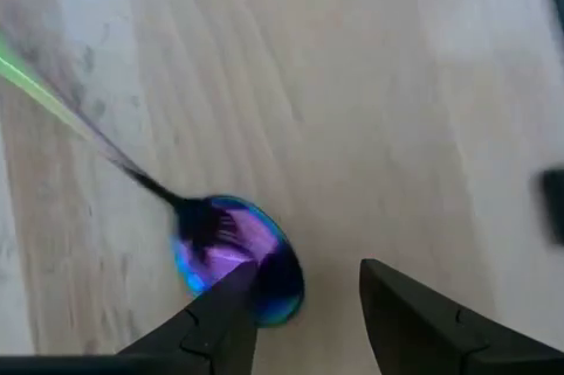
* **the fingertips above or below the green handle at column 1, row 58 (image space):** Below.
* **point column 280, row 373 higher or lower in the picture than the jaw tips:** Lower.
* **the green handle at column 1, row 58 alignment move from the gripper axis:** 3.9 inches left and 2.3 inches up.
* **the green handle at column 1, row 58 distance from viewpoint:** 4.8 inches.
